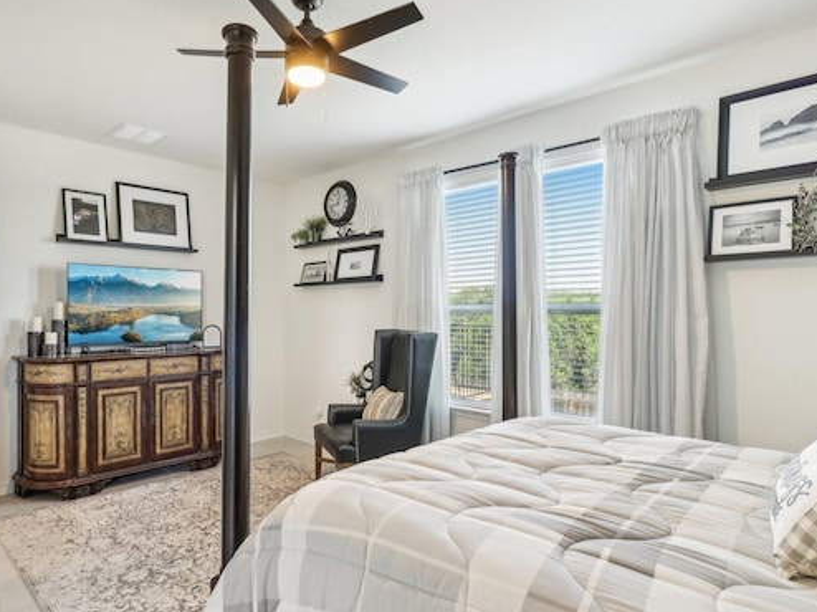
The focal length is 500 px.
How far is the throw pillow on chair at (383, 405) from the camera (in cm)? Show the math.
Edges: (365, 402), (404, 402)
Actual span ≈ 27.4 cm
Span in the image = 404 - 365 = 39 px
Depth = focal length · actual span / span in the image = 500 · 27.4 / 39 = 351.3 cm
